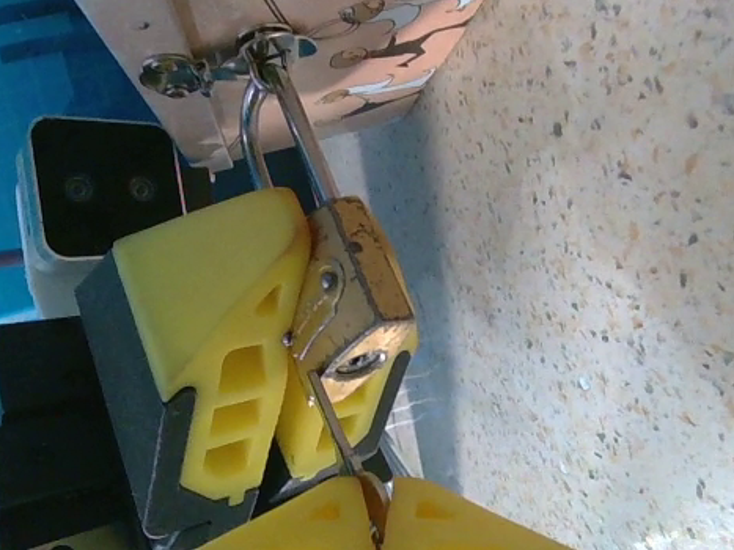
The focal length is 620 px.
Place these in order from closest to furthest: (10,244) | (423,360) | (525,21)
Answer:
(525,21), (423,360), (10,244)

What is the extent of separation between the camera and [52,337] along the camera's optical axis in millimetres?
154

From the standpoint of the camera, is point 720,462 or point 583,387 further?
point 583,387

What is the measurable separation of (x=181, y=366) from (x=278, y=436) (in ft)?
0.14

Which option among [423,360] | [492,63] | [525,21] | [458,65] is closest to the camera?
[525,21]

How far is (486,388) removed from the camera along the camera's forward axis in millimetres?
237

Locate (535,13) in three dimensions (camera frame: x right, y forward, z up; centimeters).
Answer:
(3.5, 12.9, 5.5)

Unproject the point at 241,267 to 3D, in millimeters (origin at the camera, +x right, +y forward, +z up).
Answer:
(-22, 108, 1)

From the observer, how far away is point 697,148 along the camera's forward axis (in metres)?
0.09

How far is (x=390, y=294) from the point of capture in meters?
0.10

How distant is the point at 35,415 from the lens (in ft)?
0.47

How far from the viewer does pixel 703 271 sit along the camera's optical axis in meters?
0.10

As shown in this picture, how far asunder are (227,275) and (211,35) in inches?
2.03

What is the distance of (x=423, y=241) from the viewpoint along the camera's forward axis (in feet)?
0.89

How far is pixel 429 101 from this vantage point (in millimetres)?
212

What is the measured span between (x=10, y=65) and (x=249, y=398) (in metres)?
0.75

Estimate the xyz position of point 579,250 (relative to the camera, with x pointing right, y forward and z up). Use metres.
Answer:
(0.047, 0.137, 0.005)

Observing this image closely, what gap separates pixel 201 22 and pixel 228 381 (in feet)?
0.23

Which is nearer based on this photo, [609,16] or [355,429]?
[609,16]

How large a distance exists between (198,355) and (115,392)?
0.108 ft

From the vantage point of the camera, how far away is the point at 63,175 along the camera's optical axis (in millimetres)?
172

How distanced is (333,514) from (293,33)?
0.10 meters

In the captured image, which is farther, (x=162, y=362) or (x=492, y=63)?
(x=492, y=63)
